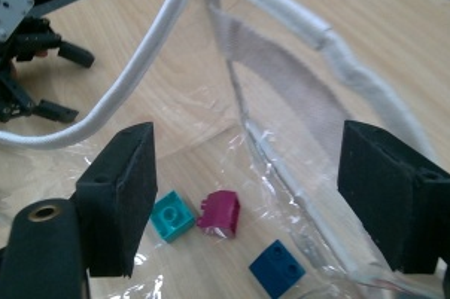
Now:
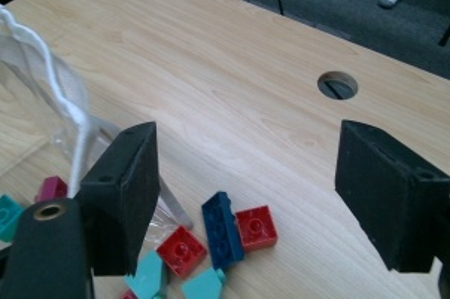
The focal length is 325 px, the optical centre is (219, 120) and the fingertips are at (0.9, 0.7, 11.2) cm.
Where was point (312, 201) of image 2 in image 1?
out of view
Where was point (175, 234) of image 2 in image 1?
out of view
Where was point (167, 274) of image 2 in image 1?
out of view
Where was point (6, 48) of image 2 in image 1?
[256, 54]
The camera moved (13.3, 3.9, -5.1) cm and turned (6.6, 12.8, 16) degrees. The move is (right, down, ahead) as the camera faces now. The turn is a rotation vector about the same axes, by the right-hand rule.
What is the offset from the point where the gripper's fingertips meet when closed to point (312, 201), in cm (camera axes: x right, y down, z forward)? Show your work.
Match in image 1: out of view, so can't triangulate
Depth by eye ~ 31.7 cm
Right of the camera = (x - centre x) * depth / focal length = (312 - 219) * 31.7 / 325 = 9.1 cm
Down from the camera = (y - centre y) * depth / focal length = (201 - 120) * 31.7 / 325 = 7.9 cm
From the fingertips = (right, down, depth) - fingertips = (9.1, 7.9, 31.7) - (0.9, 0.7, 11.2) = (8.2, 7.2, 20.5) cm
Between the fingers? no
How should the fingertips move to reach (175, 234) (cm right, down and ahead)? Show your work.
Match in image 1: out of view, so can't triangulate
Depth by eye ~ 28.6 cm
Right of the camera = (x - centre x) * depth / focal length = (175 - 219) * 28.6 / 325 = -3.9 cm
Down from the camera = (y - centre y) * depth / focal length = (234 - 120) * 28.6 / 325 = 10.0 cm
From the fingertips = (right, down, depth) - fingertips = (-3.9, 10.0, 28.6) - (0.9, 0.7, 11.2) = (-4.8, 9.3, 17.4) cm
Between the fingers? no
